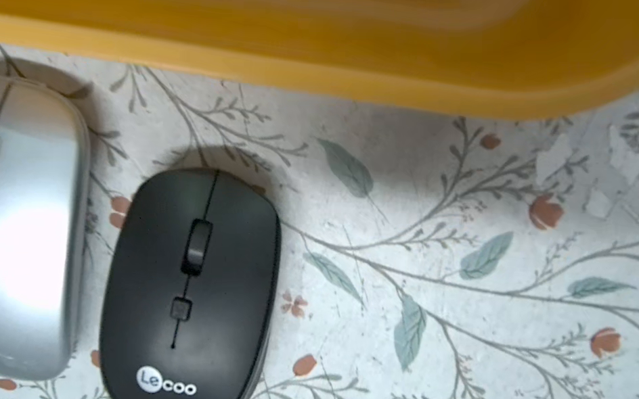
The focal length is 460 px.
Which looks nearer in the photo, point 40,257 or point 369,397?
point 40,257

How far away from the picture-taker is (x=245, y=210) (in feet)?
0.527

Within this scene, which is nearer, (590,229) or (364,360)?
(590,229)

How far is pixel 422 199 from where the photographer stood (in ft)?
0.558

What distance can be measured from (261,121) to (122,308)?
7.8 centimetres

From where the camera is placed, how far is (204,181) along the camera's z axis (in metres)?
0.160

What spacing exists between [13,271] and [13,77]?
0.217 ft

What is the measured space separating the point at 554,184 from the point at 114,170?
0.166 metres

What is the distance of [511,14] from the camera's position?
0.144 metres

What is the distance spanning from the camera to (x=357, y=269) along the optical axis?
0.180 meters

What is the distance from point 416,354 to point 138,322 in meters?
0.108

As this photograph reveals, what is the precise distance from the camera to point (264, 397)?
7.88 inches

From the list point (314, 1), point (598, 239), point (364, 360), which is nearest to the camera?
point (314, 1)

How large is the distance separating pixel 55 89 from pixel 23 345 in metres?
0.091

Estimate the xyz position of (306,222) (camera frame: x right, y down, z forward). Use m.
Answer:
(-0.005, 0.008, 0.177)

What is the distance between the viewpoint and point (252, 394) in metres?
0.200

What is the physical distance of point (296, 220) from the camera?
0.177 metres

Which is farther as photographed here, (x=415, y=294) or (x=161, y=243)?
(x=415, y=294)

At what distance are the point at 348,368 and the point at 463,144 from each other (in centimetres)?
9.8

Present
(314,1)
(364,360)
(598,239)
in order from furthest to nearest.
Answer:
1. (364,360)
2. (598,239)
3. (314,1)

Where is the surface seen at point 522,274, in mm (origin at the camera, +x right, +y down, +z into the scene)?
(79, 27, 175)

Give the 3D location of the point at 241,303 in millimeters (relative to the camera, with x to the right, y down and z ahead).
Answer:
(-27, 33, 160)

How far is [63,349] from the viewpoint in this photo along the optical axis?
7.14 inches
